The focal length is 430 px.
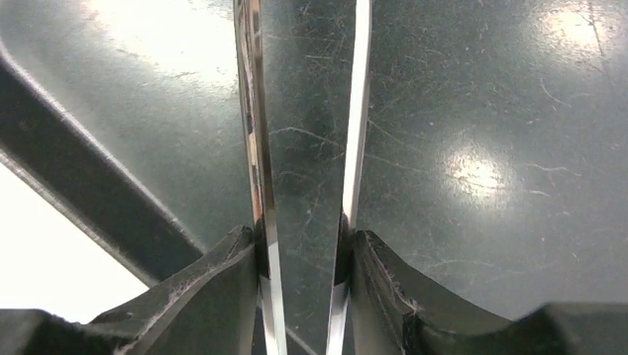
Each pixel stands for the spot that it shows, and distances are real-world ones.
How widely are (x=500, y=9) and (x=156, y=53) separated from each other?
12.0 centimetres

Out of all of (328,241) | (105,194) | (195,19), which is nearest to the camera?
(195,19)

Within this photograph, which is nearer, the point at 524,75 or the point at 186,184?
the point at 524,75

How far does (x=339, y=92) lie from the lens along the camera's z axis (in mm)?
159

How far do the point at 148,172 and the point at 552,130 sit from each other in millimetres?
162

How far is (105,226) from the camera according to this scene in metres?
0.167

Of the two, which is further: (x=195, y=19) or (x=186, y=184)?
(x=186, y=184)

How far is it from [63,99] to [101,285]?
0.315ft

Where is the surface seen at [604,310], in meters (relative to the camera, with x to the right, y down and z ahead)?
(0.023, 0.010, 0.033)

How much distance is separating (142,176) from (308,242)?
3.03 inches

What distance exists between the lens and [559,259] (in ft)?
0.639

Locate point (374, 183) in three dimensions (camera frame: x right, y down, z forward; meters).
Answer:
(0.025, 0.002, 0.178)

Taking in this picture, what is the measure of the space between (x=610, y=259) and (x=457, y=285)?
6.9 cm

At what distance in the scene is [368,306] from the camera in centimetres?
9.5

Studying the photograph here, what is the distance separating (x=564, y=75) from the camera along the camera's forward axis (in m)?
0.154

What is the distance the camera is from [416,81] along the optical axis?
0.157 meters

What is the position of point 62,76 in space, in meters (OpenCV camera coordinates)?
(-0.093, -0.037, 0.158)

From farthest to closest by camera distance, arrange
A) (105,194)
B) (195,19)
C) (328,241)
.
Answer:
1. (328,241)
2. (105,194)
3. (195,19)

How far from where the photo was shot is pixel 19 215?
0.191 m

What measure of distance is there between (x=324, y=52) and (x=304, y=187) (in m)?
0.056

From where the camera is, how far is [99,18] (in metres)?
0.148

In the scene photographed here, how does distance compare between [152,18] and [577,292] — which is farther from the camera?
[577,292]

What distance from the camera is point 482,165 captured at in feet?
0.567
